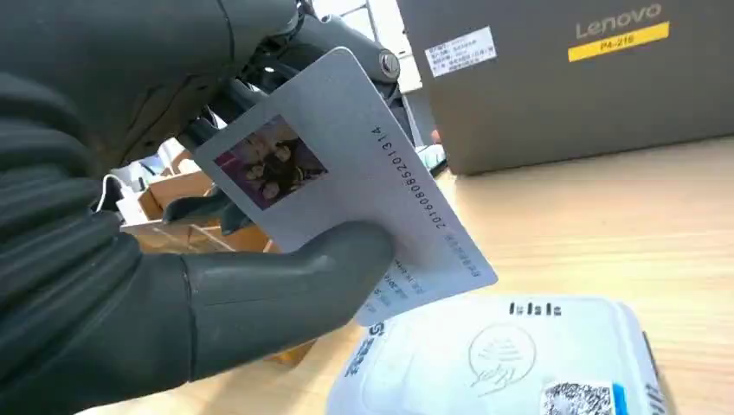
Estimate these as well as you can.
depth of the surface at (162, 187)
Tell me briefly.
Its depth is about 358 mm.
